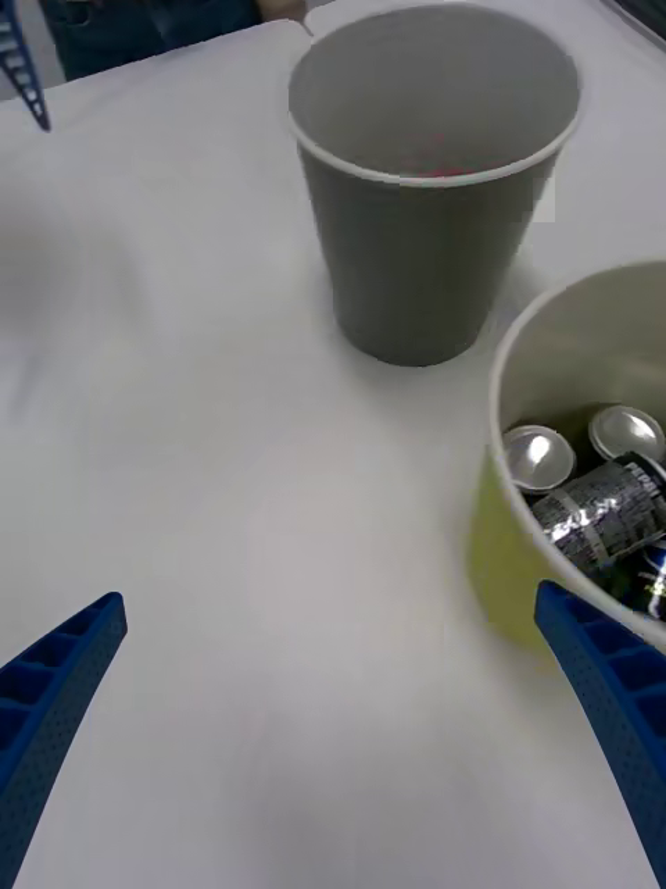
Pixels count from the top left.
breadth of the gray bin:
18.7 cm.
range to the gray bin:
40.3 cm.
